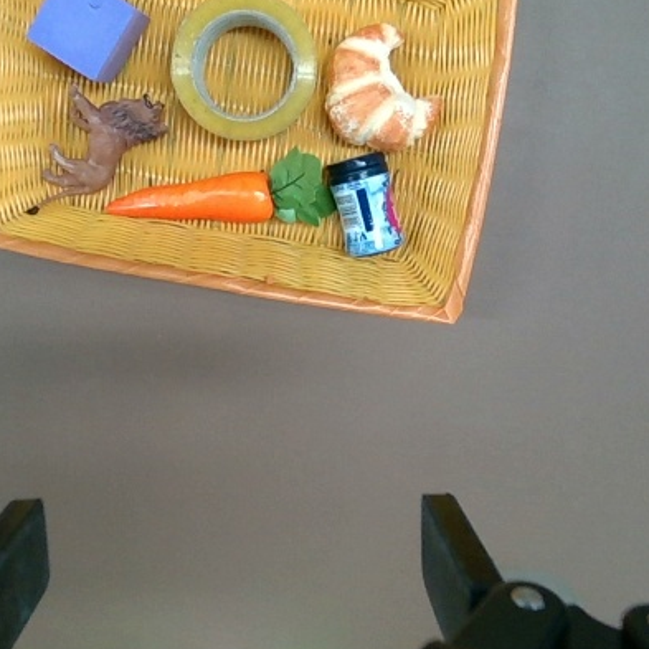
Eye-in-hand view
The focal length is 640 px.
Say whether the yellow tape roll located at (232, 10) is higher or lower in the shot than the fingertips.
In the shot, the yellow tape roll located at (232, 10) appears higher than the fingertips.
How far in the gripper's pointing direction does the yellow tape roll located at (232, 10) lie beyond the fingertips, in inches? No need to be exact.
Still 13 in.
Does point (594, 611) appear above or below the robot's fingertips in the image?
In the image, point (594, 611) is below the robot's fingertips.
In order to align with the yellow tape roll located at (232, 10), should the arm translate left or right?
My answer: left.
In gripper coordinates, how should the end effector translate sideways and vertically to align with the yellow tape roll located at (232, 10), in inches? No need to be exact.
Move the gripper 1 in left and 9 in up.
